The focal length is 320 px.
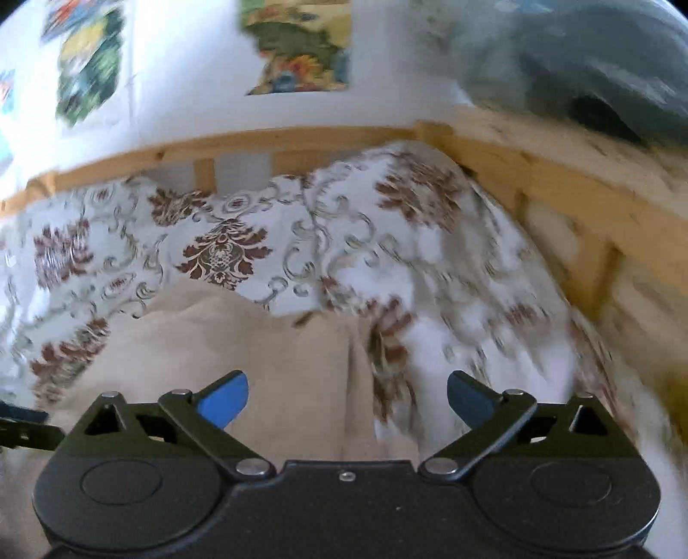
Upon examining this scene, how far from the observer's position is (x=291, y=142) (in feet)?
2.046

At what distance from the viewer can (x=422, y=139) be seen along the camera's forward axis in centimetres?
61.7

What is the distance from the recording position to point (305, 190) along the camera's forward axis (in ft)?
1.807

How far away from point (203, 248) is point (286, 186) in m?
0.218

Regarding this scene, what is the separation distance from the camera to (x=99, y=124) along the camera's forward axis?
21.80 inches

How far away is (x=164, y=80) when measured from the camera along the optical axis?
54.2 centimetres

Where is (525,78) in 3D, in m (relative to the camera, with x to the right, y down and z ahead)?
(0.207, -0.253, 0.266)

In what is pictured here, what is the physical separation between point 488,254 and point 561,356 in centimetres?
24.5

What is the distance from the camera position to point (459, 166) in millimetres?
548

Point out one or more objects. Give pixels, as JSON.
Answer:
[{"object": "garment", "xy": [267, 366]}]

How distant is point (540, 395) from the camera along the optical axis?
0.531ft

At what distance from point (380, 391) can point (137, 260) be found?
0.492 m

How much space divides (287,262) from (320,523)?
435 mm

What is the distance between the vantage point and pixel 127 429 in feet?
0.187

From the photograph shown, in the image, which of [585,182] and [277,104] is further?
[277,104]

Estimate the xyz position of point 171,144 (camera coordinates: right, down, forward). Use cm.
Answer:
(-40.0, -34.2, 58.5)

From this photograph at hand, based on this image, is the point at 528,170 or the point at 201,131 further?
the point at 201,131

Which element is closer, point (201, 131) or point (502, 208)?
point (502, 208)
